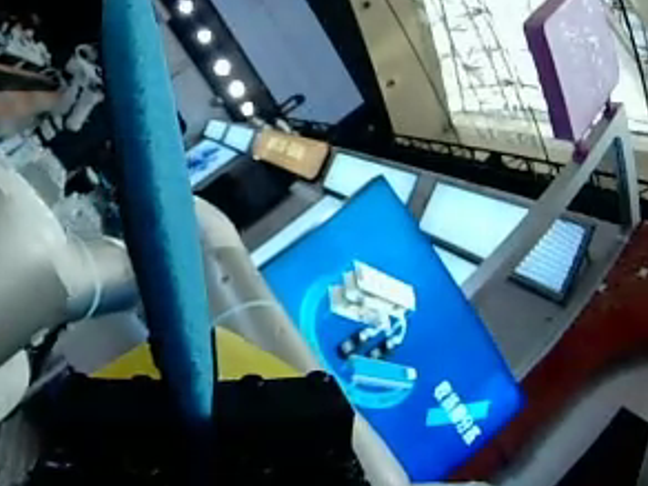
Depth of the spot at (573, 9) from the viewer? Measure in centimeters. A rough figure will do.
The spot at (573, 9) sits about 173 cm away.
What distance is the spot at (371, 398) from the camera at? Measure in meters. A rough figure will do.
It's roughly 1.47 m from the lens.
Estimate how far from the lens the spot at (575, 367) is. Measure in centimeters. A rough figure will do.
Somewhere near 217 cm.
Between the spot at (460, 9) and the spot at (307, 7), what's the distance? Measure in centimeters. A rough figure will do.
Best guess: 220 cm.
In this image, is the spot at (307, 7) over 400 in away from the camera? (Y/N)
N
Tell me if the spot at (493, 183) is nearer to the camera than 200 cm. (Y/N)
N
